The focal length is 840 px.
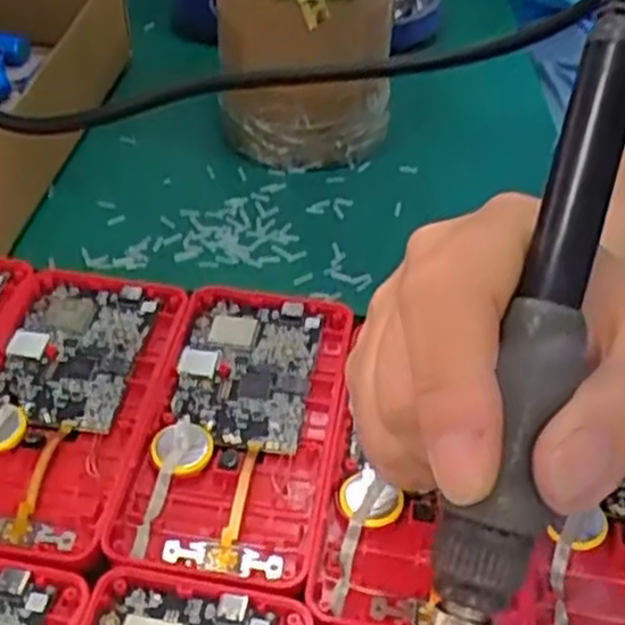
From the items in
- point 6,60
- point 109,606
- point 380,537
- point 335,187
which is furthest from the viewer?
point 6,60

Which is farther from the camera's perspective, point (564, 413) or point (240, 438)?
point (240, 438)

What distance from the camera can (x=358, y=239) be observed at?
0.39 m

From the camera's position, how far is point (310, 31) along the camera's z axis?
374 mm

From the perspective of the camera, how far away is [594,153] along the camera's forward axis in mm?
174

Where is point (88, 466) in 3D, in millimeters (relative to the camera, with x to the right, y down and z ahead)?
(-72, 49, 264)

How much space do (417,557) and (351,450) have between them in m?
0.04

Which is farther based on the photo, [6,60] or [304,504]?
[6,60]

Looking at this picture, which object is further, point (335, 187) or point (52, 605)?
point (335, 187)

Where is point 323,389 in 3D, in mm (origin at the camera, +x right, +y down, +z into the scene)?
(4, 27, 294)

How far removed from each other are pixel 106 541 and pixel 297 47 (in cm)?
23.4

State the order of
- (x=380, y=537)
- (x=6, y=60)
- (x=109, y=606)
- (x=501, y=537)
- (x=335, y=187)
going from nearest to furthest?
1. (x=501, y=537)
2. (x=109, y=606)
3. (x=380, y=537)
4. (x=335, y=187)
5. (x=6, y=60)

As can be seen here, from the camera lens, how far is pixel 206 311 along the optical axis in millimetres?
320

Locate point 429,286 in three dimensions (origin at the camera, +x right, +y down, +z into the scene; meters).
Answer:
(0.023, -0.005, 0.163)

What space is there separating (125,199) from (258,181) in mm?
66

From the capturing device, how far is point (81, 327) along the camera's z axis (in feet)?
1.02

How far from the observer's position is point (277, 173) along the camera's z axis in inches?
16.68

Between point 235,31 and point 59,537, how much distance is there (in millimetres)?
237

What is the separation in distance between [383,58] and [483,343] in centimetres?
28.4

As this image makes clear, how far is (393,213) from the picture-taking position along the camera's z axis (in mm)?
407

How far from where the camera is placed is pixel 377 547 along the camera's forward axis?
0.829 feet

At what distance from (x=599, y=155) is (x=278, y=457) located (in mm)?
144

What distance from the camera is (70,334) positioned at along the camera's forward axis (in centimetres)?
30.8
